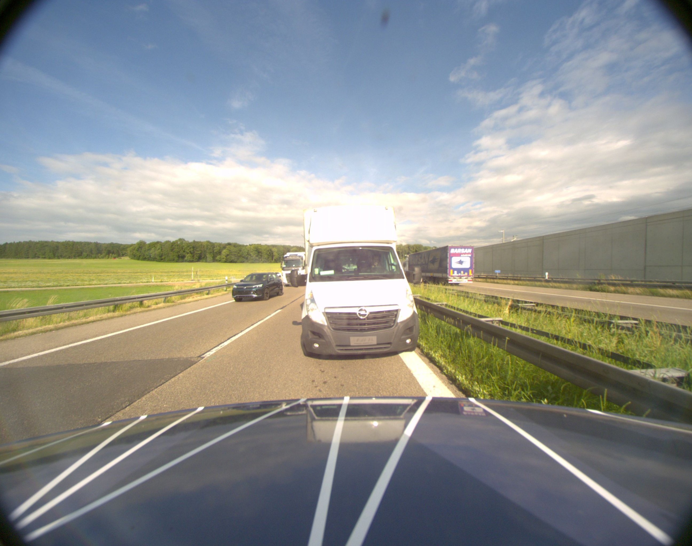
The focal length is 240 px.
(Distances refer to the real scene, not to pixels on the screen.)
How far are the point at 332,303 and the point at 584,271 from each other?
3236cm

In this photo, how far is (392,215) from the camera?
6018mm

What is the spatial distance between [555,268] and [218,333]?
116 ft

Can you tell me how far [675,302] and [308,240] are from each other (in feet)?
62.2

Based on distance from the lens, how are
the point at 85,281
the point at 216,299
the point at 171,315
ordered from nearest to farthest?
the point at 171,315, the point at 216,299, the point at 85,281

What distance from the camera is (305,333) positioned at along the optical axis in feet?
12.3

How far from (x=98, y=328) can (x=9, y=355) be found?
279 cm

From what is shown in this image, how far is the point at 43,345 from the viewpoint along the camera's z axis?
21.2 feet

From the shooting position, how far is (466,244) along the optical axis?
2088 cm

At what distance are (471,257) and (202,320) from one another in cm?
2024

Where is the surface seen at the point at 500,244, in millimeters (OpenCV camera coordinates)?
(24065, -4948, 38222)

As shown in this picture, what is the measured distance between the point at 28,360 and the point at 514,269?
43.3 m

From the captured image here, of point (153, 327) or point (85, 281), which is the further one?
point (85, 281)

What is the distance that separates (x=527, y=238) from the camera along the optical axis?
32585 millimetres

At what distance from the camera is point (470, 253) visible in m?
20.9

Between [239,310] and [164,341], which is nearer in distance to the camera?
[164,341]

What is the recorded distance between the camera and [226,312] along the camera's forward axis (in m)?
10.8

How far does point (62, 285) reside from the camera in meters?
49.2

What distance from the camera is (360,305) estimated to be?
3.78 meters

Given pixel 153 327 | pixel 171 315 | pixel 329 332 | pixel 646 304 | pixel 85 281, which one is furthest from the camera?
pixel 85 281

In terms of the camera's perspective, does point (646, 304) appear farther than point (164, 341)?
Yes

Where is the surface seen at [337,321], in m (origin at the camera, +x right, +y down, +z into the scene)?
(-0.15, 0.70, 3.66)

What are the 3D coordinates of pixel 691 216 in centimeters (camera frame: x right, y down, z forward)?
(2441, -421, 1724)
